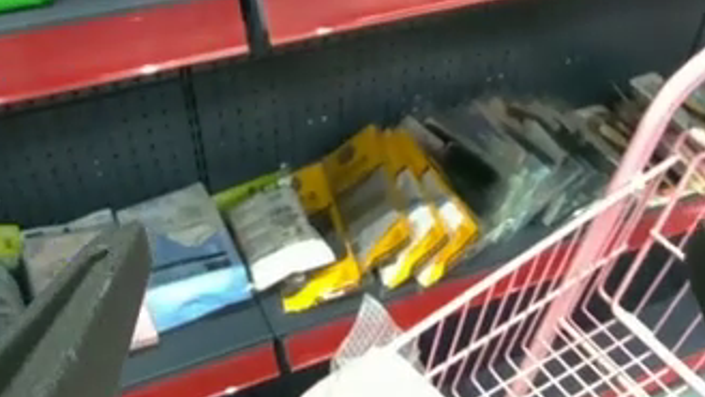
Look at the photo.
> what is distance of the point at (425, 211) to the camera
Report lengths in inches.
34.0 in
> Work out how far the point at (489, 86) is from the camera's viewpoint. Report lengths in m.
1.081 m
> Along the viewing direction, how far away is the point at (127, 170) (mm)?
924 mm
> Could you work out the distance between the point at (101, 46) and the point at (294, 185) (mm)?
483 mm
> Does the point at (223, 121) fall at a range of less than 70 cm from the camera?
no
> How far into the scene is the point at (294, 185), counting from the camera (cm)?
95.9 cm
